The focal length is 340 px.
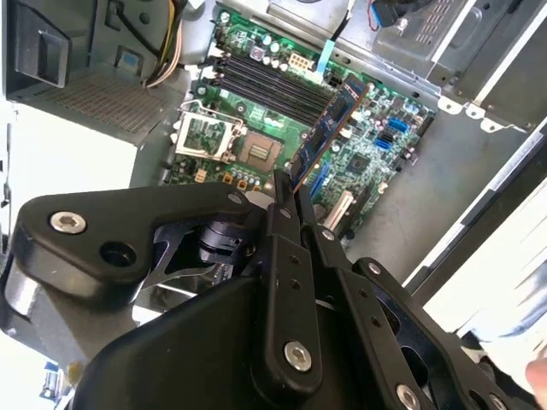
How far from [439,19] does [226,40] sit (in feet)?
0.61

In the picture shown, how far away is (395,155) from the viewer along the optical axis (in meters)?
0.38

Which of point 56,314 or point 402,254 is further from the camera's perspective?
point 402,254

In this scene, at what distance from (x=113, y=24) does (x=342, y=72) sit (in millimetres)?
228

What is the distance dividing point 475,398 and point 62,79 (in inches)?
9.90

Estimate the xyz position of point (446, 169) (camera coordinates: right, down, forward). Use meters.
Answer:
(0.166, -0.033, 0.320)

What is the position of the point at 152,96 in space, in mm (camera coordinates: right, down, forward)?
(-112, -101, 315)

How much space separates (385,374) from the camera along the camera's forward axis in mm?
68

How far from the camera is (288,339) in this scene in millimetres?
66

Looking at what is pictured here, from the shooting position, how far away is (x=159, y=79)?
32.9cm

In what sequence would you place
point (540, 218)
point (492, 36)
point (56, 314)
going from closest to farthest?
point (56, 314) < point (492, 36) < point (540, 218)

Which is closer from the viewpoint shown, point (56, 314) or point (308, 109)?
point (56, 314)

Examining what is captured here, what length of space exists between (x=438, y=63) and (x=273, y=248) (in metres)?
0.34

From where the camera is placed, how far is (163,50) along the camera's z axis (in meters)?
0.33

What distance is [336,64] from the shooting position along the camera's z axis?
1.092 ft

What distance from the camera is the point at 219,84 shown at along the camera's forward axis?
33.7 cm

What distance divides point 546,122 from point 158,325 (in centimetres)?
25.4

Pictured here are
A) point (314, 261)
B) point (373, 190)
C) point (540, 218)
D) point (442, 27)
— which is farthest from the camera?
point (540, 218)

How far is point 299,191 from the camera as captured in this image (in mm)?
149

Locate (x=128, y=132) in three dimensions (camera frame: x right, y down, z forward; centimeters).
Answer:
(-10.2, -5.1, 23.9)

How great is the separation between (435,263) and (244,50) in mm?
258

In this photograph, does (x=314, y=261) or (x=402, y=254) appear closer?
(x=314, y=261)

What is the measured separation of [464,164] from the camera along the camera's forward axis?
0.30 meters
